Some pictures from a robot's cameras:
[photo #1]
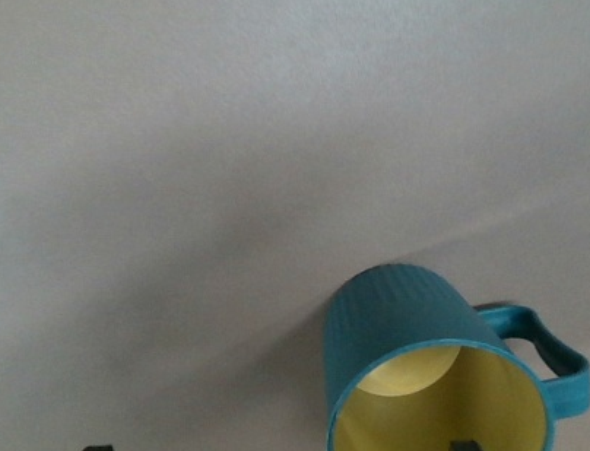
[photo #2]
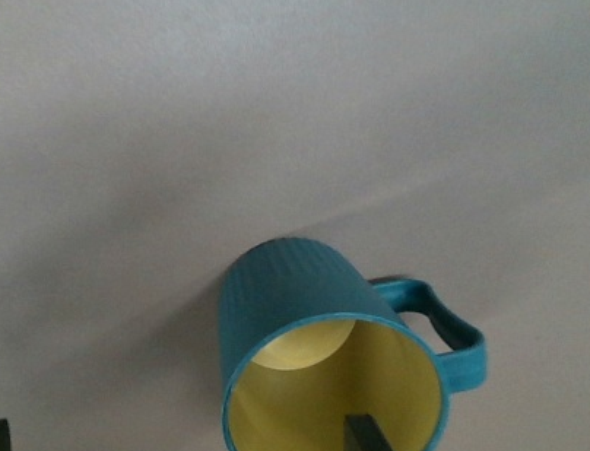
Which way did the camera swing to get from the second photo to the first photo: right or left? left
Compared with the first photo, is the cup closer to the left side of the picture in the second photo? yes
